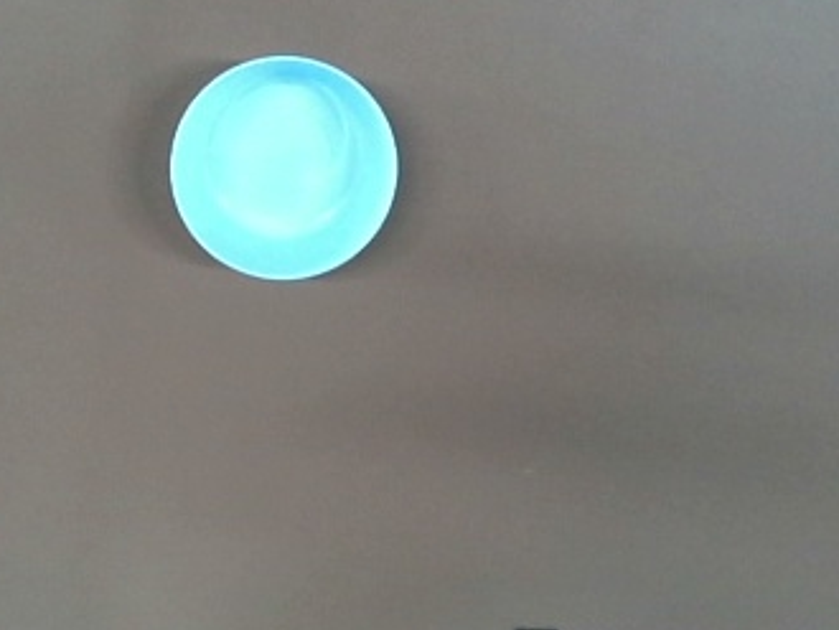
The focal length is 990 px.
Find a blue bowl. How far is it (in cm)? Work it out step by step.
Pixel: (283, 168)
Endpoints: (169, 168), (400, 168)
Size in the image = 400 - 169 = 231 px
Actual size ~ 12.4 cm
Depth = focal length * actual size / size in the image = 990 * 12.4 / 231 = 53.1 cm
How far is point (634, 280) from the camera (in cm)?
58.8
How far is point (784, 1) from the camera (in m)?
0.543
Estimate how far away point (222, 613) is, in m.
0.648
